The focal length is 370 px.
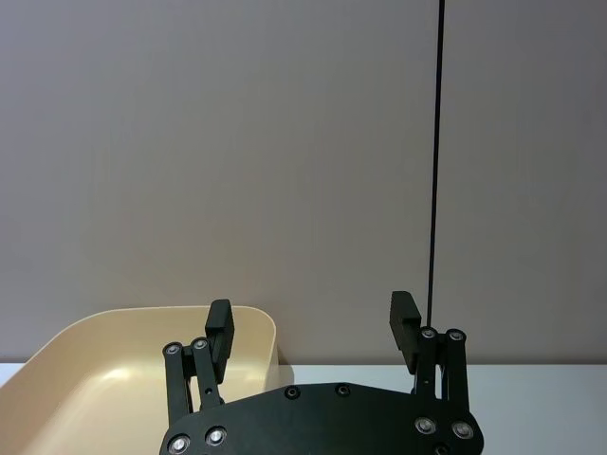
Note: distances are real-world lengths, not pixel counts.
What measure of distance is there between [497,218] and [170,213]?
30.8 cm

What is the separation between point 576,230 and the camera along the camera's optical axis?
0.337 m

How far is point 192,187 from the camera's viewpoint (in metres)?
0.349

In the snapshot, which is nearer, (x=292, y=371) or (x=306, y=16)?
(x=306, y=16)

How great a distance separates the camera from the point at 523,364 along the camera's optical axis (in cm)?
40.6

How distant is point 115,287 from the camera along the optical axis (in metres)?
0.419

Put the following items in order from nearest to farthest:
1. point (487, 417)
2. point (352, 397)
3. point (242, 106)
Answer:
point (352, 397) → point (242, 106) → point (487, 417)

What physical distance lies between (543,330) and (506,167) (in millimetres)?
184

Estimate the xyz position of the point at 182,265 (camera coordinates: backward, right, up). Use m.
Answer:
(-0.395, -0.127, -0.040)

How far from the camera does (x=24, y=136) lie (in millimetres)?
342

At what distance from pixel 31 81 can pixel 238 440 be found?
14.49 inches

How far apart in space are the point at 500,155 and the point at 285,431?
0.300 meters

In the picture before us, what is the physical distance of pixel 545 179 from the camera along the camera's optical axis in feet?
1.051

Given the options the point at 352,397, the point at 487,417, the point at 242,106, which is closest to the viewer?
the point at 352,397

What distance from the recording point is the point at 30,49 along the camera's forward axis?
31.8 centimetres

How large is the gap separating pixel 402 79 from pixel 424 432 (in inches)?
10.71

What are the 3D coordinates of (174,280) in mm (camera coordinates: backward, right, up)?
(-405, -138, -57)

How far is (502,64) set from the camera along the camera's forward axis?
291 mm

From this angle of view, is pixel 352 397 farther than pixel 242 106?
No

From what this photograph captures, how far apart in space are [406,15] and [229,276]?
28.8cm

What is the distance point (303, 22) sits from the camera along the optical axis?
0.292 m

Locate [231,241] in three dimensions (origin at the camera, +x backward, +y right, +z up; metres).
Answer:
(-0.374, -0.070, -0.013)

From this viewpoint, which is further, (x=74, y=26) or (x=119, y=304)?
(x=119, y=304)
